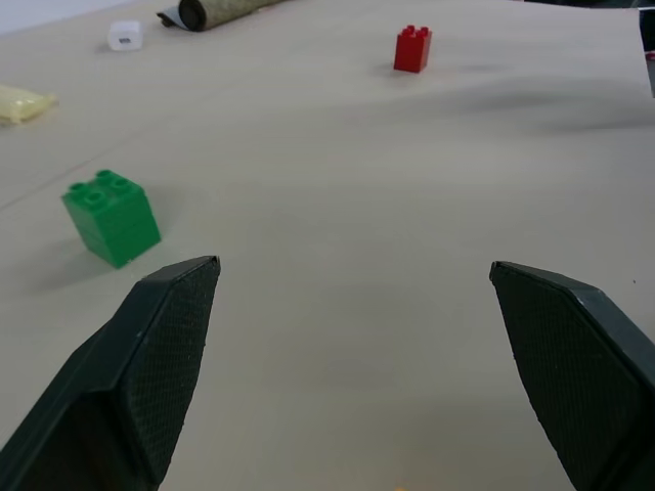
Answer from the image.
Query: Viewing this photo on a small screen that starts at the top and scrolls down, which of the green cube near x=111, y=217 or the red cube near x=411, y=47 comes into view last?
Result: the green cube
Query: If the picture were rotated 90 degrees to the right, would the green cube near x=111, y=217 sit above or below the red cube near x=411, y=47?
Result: above
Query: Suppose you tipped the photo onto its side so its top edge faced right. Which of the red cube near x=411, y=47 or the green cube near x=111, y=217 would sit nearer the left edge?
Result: the green cube
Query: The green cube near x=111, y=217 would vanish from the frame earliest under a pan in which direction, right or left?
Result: right
